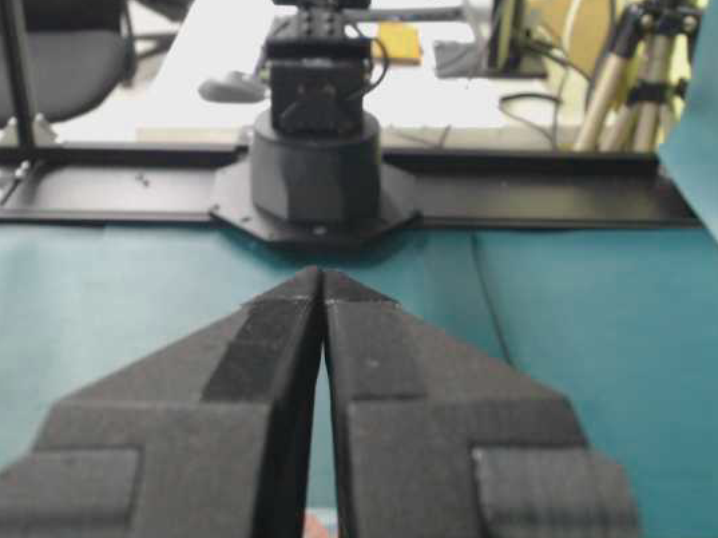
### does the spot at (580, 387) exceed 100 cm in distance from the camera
no

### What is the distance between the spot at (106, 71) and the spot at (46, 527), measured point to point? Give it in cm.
186.3

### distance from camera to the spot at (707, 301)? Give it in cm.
67.4

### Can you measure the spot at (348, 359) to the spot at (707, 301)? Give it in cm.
62.9

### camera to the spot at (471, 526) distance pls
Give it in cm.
7.8

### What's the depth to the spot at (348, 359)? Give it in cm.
10.6

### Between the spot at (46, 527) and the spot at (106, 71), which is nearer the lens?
spot at (46, 527)

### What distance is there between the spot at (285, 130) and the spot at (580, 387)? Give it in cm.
28.4

